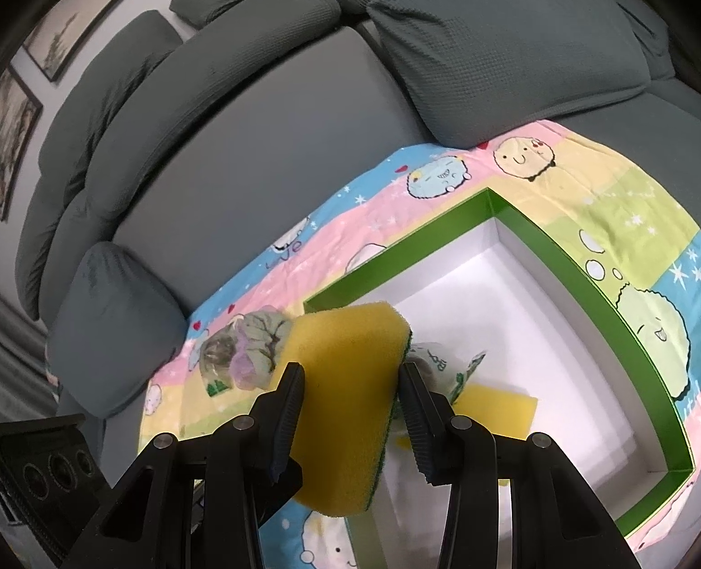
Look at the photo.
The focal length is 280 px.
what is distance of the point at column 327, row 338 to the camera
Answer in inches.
4.4 inches
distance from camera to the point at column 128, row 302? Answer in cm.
46.9 centimeters
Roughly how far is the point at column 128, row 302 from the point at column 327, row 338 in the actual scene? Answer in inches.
23.5 inches
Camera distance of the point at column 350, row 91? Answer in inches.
17.8 inches
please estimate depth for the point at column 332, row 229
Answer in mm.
450 millimeters
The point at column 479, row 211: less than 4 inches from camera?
no
